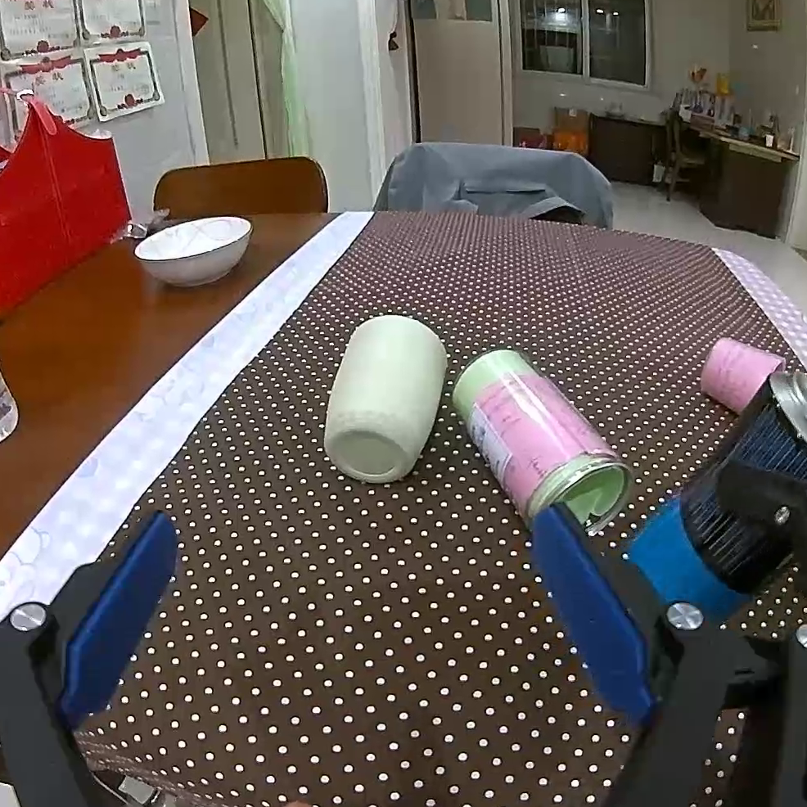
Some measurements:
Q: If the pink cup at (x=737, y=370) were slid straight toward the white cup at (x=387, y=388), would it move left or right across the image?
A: left
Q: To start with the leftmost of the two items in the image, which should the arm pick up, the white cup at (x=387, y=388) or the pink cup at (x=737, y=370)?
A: the white cup
